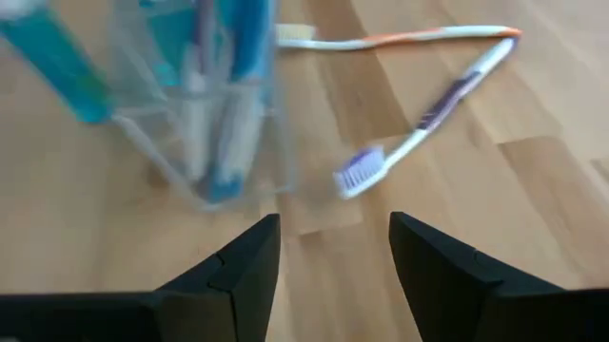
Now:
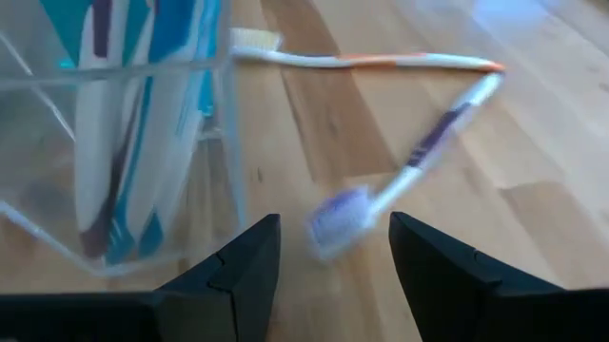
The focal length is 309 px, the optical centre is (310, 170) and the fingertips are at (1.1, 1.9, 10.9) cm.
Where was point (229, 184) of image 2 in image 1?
[281, 149]
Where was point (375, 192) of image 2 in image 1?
[389, 151]
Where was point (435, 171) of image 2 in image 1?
[441, 131]
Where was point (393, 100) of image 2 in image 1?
[411, 72]
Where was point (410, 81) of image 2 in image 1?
[430, 52]
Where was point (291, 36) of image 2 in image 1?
[324, 25]
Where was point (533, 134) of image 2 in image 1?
[538, 93]
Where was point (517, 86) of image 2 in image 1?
[530, 49]
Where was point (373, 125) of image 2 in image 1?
[392, 97]
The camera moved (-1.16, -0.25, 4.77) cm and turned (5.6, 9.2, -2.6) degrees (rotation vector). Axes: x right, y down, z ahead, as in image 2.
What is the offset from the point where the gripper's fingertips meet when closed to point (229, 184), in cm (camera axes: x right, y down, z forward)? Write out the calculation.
Same point in image 1: (281, 149)
Lens distortion: small
Without the rotation = (281, 149) rotated by (-5.6, -9.2, 2.6) degrees = (230, 177)
Parallax in y = 177 - 184 = -7 px, too small to triangulate
Estimated depth ≈ 13.4 cm
Right of the camera = (x - centre x) · depth / focal length = (229 - 310) · 13.4 / 309 = -3.5 cm
Down from the camera = (y - centre y) · depth / focal length = (184 - 170) · 13.4 / 309 = 0.6 cm
From the fingertips = (right, down, depth) - fingertips = (-3.5, 0.6, 13.4) - (1.1, 1.9, 10.9) = (-4.6, -1.3, 2.5) cm
Would the fingertips close on that exact spot? no
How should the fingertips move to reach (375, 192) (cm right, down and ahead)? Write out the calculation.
Same point in image 1: (389, 151)
Lens distortion: small
Without the rotation = (389, 151) rotated by (-5.6, -9.2, 2.6) degrees = (338, 184)
Parallax in x = 338 - 375 = -37 px
Pixels from centre = 338 - 310 = 28 px
Depth = (focal length · move right - pixels from centre · move ahead) / parallax = (309 · (-1.16) - 28 · 4.77) / (-37) = (-358.44 - 133.56) / (-37) = -492 / (-37) = 13.3 cm
Right of the camera = (x - centre x) · depth / focal length = (375 - 310) · 13.3 / 309 = 2.8 cm
Down from the camera = (y - centre y) · depth / focal length = (192 - 170) · 13.3 / 309 = 0.9 cm
From the fingertips = (right, down, depth) - fingertips = (2.8, 0.9, 13.3) - (1.1, 1.9, 10.9) = (1.7, -1.0, 2.4) cm
Would the fingertips close on that exact spot? no
